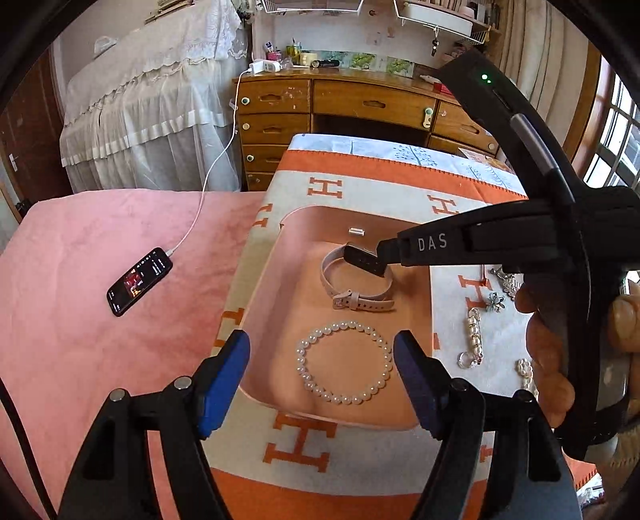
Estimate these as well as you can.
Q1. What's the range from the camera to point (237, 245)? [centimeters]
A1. 43.0 cm

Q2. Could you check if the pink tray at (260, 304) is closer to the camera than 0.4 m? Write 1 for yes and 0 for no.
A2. 1

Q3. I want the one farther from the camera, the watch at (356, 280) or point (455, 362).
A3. The watch at (356, 280)

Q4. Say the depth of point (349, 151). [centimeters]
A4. 40.7 cm

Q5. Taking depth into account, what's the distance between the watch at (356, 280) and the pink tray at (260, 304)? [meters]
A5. 0.096 m

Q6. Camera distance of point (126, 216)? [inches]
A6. 19.3 in

